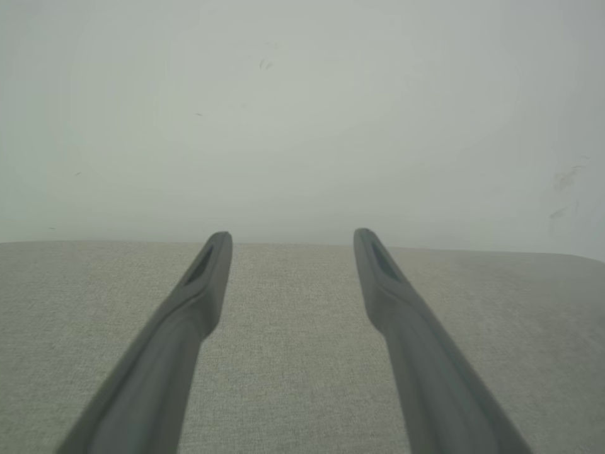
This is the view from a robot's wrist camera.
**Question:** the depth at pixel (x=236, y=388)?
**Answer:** It's about 24cm away.

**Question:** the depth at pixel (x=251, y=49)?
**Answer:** It's about 49cm away.

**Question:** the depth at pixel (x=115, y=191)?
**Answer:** It's about 56cm away.

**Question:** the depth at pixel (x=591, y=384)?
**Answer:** It's about 27cm away.

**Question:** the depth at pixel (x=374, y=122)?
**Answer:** It's about 58cm away.

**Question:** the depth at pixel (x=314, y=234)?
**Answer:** It's about 67cm away.

